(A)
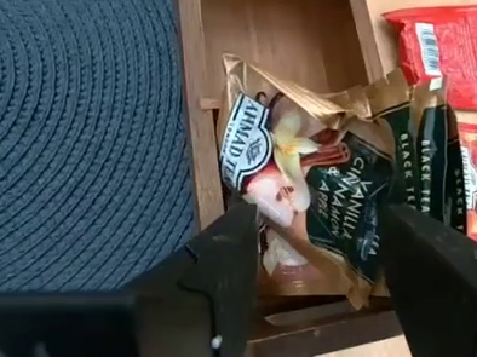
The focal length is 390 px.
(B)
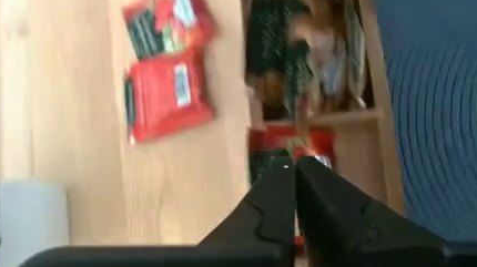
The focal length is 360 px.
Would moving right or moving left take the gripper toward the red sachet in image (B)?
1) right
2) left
2)
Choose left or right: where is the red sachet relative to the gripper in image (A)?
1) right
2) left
1)
